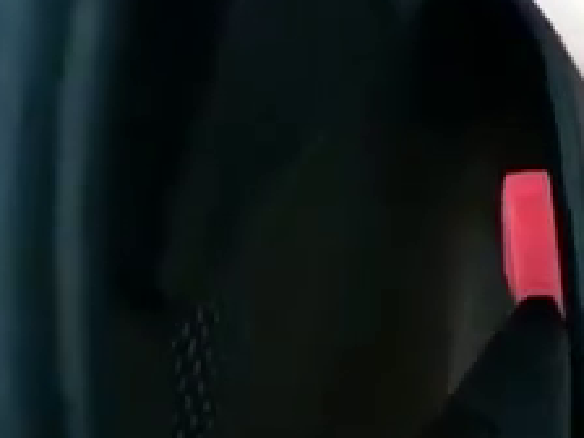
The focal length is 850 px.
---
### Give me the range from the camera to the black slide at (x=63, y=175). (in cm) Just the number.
7.6

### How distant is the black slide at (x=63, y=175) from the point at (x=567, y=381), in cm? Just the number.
4.9

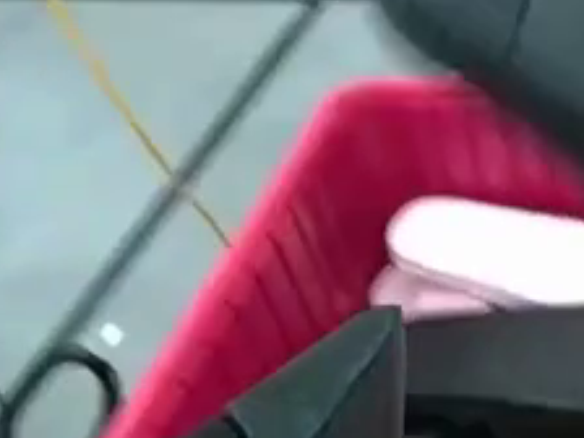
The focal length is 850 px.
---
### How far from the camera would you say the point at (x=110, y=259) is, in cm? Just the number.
239.1

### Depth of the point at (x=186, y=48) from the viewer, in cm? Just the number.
313.2

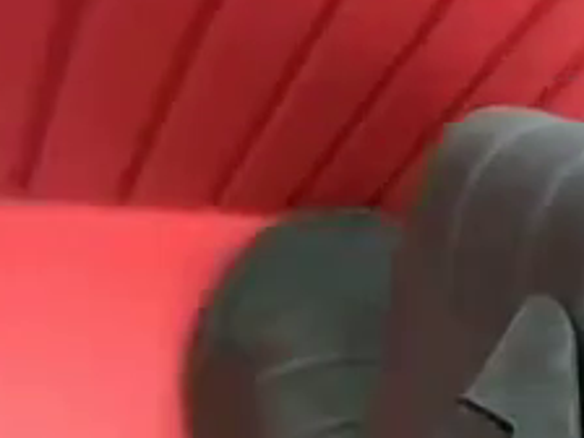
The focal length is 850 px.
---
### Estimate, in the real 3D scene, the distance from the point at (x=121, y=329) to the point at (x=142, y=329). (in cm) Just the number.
0.6

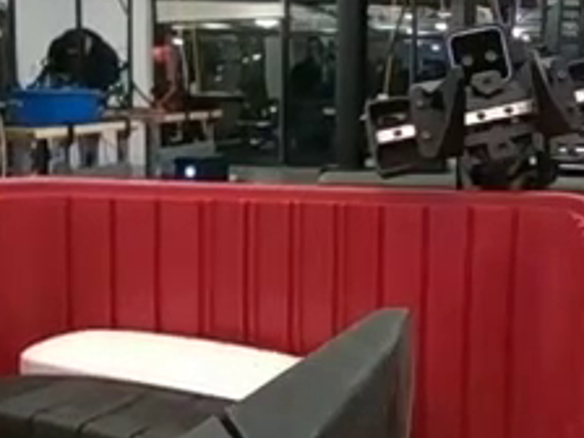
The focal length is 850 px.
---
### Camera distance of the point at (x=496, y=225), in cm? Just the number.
58.8

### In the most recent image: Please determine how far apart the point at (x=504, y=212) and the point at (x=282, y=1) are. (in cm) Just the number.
607.5

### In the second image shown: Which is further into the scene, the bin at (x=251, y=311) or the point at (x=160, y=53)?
point at (x=160, y=53)

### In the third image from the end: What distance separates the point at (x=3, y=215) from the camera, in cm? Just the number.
267.2

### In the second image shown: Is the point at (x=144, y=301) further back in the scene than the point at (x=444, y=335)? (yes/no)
yes

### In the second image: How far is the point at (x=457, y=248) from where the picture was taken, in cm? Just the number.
71.8

